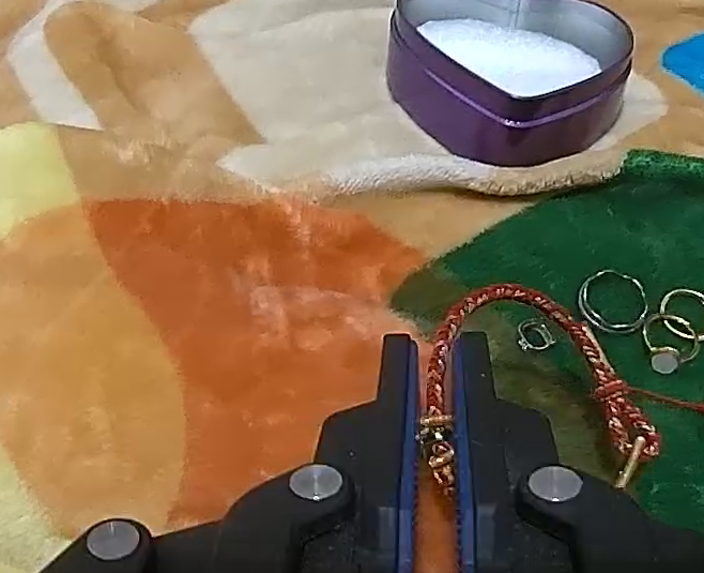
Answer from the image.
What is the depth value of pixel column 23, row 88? 235 mm
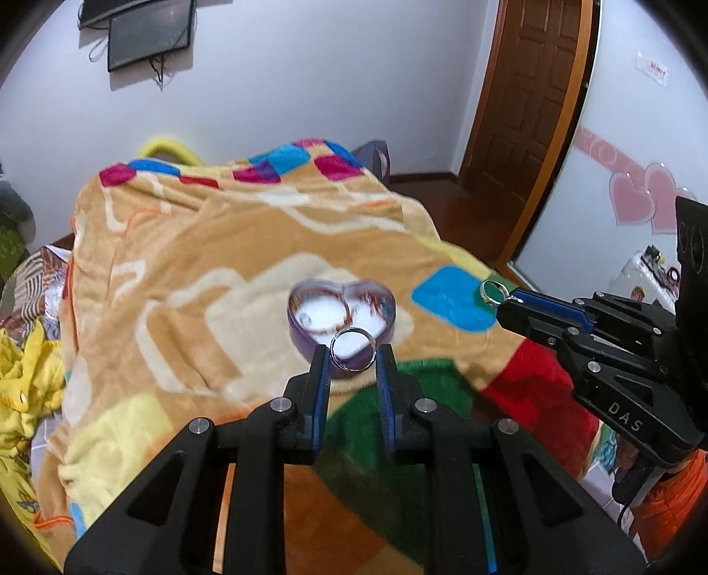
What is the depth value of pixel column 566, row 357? 94 mm
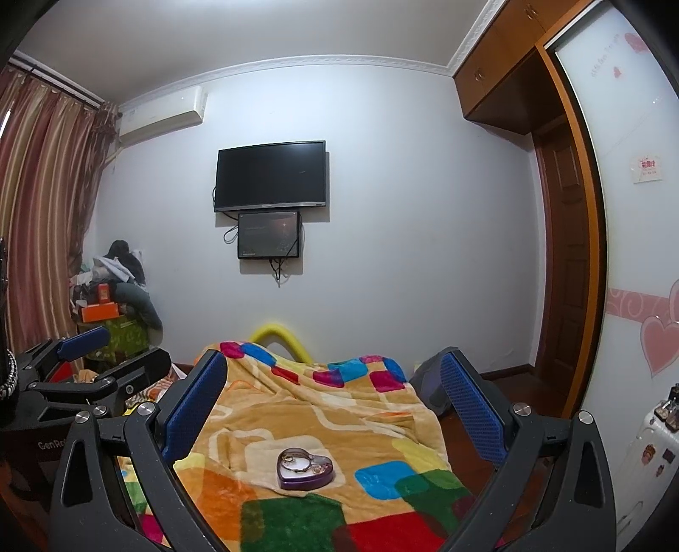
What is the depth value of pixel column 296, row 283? 1658 mm
